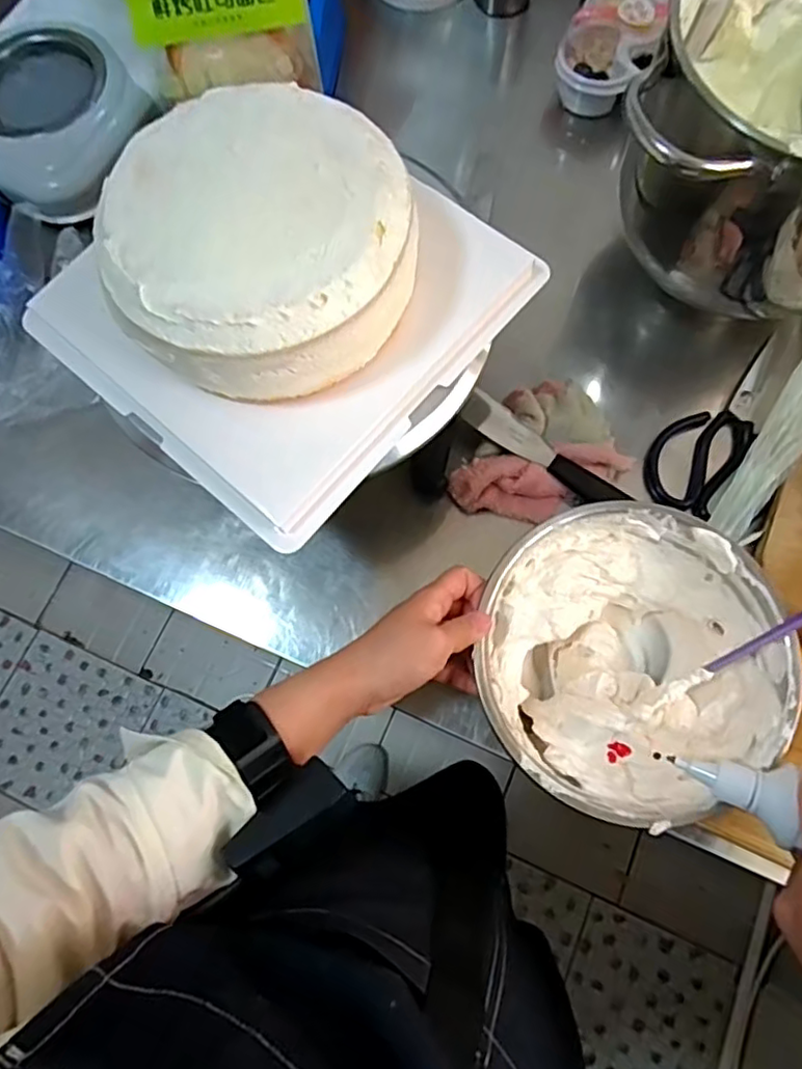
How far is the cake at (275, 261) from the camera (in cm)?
38.7
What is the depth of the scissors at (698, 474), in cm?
55.3
